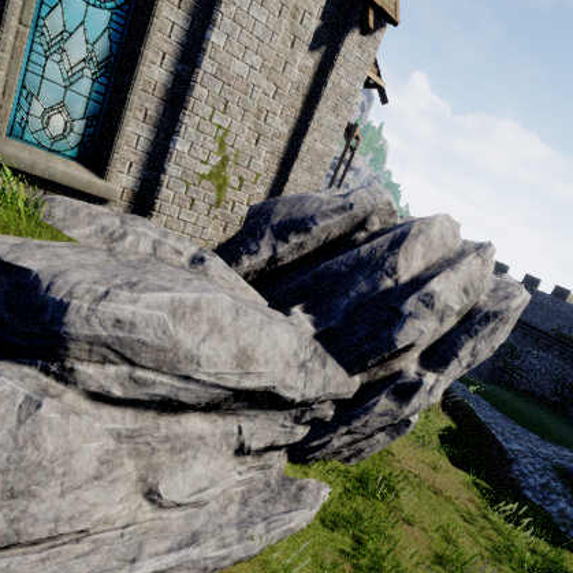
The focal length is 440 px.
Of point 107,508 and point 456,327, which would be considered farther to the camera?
point 456,327

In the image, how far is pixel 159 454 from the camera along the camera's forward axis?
209 inches

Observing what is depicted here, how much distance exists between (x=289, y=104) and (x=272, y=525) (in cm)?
881

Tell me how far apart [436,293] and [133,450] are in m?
4.92

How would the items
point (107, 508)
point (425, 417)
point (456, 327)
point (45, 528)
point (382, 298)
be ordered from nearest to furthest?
1. point (45, 528)
2. point (107, 508)
3. point (382, 298)
4. point (456, 327)
5. point (425, 417)

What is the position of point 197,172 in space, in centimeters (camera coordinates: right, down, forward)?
(-130, -166, 688)

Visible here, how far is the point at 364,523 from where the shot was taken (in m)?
8.00

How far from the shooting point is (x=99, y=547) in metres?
4.69

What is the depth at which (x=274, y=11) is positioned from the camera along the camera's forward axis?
21.6 ft

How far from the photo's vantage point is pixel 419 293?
6.90m

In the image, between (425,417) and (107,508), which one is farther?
(425,417)

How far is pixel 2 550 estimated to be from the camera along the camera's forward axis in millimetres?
4314

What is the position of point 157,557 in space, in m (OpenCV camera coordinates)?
(-1.44, 3.07, 4.81)

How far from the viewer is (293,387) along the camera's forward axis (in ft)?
19.3

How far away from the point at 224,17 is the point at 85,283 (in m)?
4.20

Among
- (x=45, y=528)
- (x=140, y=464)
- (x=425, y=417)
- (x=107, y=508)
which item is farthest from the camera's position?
(x=425, y=417)

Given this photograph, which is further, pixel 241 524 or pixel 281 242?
pixel 281 242

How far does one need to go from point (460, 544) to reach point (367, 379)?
4.81m

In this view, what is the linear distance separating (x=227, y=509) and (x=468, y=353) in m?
4.94

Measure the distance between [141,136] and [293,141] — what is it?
5.05 metres

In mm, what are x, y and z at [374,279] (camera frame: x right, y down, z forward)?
(1497, -90, 7332)

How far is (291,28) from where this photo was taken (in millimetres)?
6957

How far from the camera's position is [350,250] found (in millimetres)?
7695
